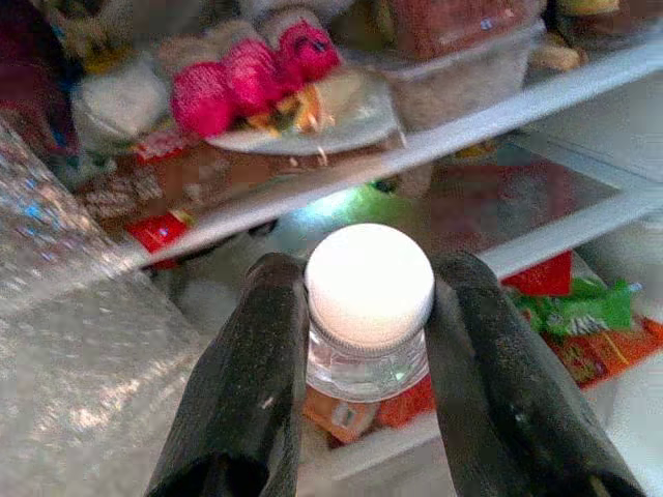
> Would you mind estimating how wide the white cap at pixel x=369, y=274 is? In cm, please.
2.6
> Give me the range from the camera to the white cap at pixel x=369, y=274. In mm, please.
87
